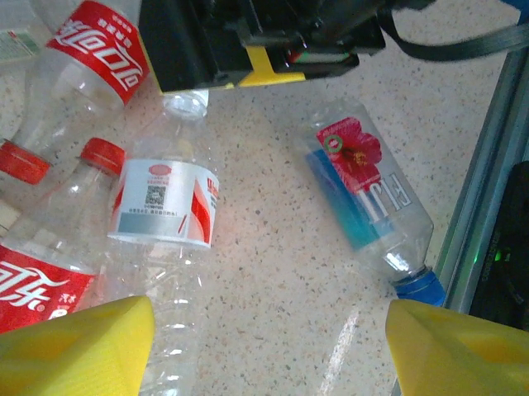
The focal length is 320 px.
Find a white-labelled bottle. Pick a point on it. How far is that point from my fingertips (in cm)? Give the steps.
Where the fingertips would meet: pixel (268, 315), depth ~ 9.3 cm
White-labelled bottle: pixel (164, 204), depth ~ 19.0 cm
Ahead = object depth - fingertip depth = 19.0 - 9.3 = 9.7 cm
Right of the fingertips ~ -6.0 cm
Down from the fingertips ~ -3.0 cm
Total distance = sqrt(ahead**2 + right**2 + down**2) = sqrt(9.7**2 + (-6.0)**2 + (-3.0)**2) = 11.8 cm
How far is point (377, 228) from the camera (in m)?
0.214
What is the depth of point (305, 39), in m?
0.132
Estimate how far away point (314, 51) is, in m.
0.139
